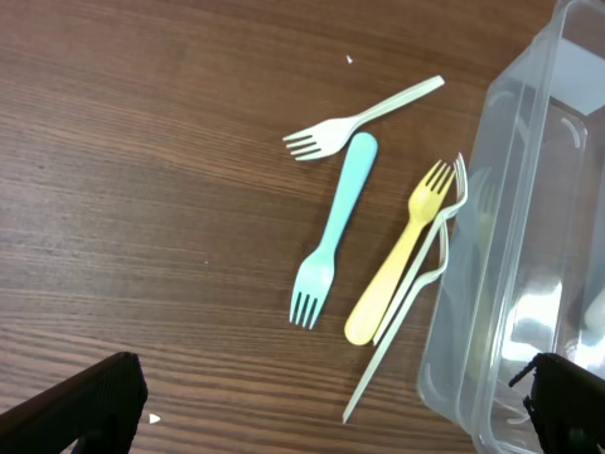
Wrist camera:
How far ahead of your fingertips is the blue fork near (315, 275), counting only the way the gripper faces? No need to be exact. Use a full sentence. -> Ignoring sideways offset, the blue fork near (315, 275) is ahead of the fingertips along the approach axis by 18 centimetres.
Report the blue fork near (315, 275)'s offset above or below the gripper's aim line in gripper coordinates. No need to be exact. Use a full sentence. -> The up/down offset of the blue fork near (315, 275) from the tool axis, in the gripper's frame, is 9 centimetres down.
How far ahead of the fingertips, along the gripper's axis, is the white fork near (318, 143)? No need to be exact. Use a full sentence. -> The approach-axis offset between the TCP and the white fork near (318, 143) is 24 centimetres.
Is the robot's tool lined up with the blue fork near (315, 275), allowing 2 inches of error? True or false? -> false
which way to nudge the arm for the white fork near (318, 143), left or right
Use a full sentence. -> The side of the gripper that the white fork near (318, 143) is on is the left.
